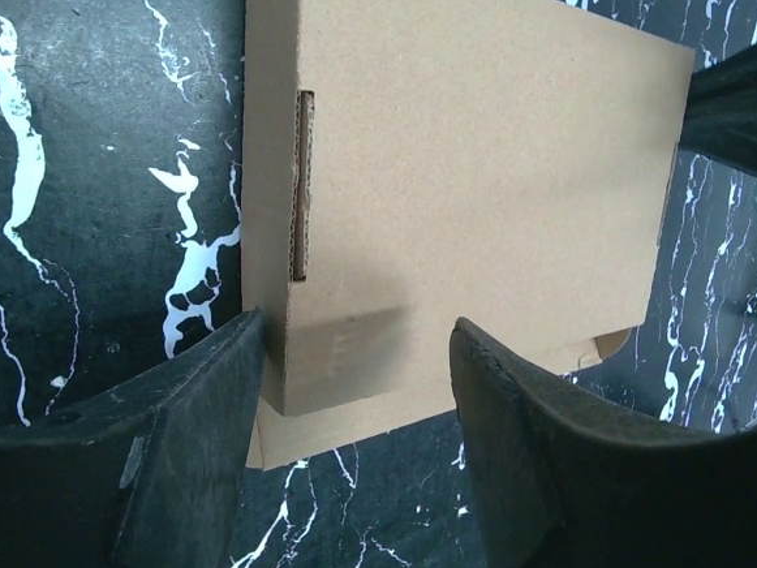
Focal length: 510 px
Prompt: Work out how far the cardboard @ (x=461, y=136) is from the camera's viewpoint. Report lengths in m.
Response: I'd estimate 0.158m.

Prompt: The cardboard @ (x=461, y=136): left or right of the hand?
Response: I'm going with right.

